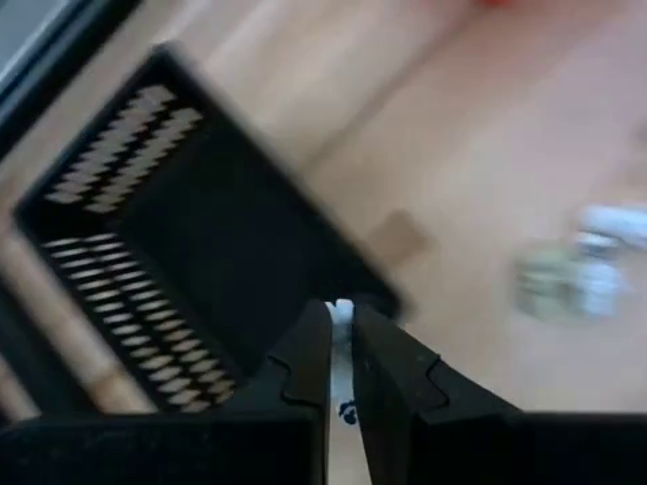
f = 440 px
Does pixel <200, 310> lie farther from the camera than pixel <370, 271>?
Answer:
Yes
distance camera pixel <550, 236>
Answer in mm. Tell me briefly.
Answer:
About 208 millimeters from the camera.
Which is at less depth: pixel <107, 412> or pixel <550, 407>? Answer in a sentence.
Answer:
Pixel <550, 407> is closest.
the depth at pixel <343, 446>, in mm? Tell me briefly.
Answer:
Somewhere near 225 millimeters.
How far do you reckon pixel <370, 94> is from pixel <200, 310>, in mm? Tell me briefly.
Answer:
approx 144 millimeters
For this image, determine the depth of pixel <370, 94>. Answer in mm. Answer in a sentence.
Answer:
Its depth is about 223 millimeters.
